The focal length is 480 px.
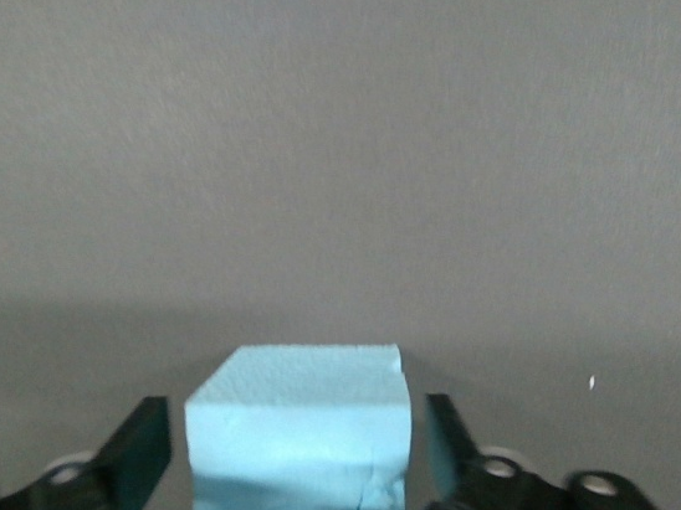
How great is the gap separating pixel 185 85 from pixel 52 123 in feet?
0.173

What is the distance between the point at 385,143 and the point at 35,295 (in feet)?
0.468

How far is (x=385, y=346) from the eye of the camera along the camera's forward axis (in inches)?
6.94

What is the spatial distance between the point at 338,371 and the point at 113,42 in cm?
14.3

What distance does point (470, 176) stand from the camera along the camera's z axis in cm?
17.0

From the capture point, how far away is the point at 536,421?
0.174 meters

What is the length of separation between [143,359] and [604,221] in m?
0.175

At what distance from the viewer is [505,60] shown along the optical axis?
167 mm

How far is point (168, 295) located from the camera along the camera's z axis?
0.179 m

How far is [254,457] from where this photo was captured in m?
0.130

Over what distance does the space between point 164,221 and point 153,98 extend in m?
0.045

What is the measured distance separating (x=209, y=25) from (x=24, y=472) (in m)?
0.182

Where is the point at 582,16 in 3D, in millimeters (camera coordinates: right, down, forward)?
(83, -82, 165)

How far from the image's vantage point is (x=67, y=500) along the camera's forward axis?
9.9 centimetres

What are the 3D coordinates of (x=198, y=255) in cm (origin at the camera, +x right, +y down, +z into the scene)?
(-5.2, 0.0, 17.6)

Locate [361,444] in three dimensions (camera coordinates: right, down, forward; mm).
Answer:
(5, 51, 129)

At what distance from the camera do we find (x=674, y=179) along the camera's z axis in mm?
167

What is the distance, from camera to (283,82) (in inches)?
6.73
